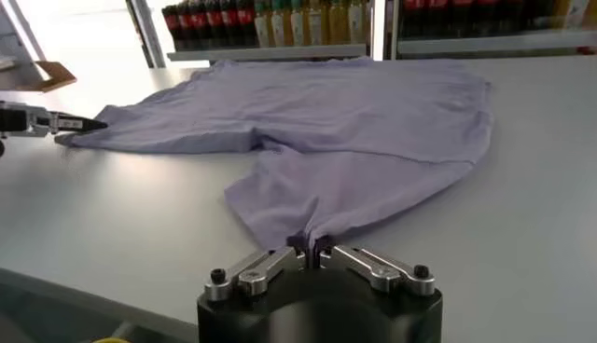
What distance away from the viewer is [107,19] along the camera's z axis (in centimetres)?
208.6

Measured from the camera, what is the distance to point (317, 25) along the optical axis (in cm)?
109.3

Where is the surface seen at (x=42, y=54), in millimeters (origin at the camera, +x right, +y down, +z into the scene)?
(-2119, -967, 2477)

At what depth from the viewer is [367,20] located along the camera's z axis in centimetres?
102.6

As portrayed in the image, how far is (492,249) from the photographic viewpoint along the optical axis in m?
0.225

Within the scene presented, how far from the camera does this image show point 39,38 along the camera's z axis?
7.980 feet

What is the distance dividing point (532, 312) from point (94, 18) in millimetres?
2763

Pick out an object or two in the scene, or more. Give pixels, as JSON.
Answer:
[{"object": "fabric", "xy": [336, 130]}]

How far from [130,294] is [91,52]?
9.013 ft

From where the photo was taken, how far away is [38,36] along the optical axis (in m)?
2.423

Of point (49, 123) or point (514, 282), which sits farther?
point (49, 123)

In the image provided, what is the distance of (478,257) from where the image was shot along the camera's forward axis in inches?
8.67

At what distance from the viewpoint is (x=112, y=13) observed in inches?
80.72

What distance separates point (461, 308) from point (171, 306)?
19.4 cm

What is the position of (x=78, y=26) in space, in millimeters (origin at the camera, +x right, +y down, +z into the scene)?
(-1631, -1070, 2213)

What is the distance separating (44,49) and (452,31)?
9.983 ft

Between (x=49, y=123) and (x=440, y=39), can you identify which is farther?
(x=440, y=39)
